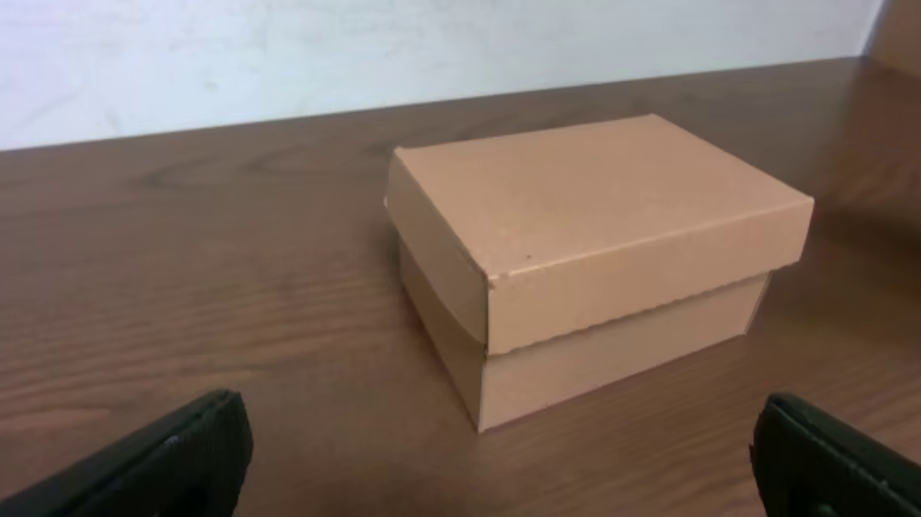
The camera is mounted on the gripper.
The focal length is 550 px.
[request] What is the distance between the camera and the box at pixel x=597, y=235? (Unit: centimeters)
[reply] 25.4 cm
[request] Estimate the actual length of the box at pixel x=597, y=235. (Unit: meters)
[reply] 0.219 m
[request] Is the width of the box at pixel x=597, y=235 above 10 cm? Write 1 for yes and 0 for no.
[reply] 1
